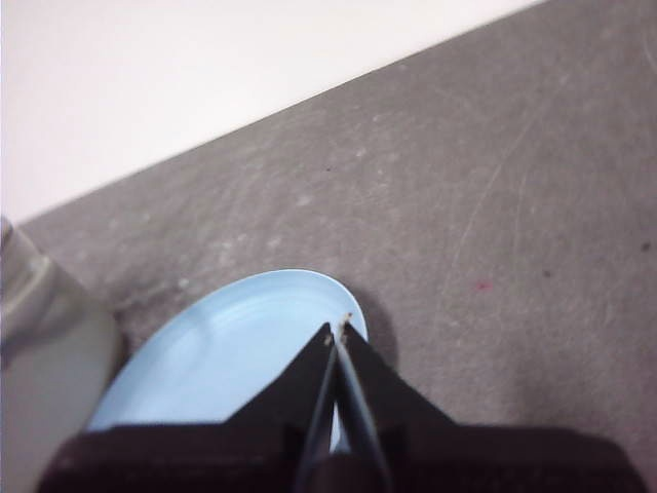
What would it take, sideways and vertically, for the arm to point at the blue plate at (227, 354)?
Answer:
79 mm left, 124 mm down.
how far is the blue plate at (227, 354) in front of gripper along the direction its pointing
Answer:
170 mm.
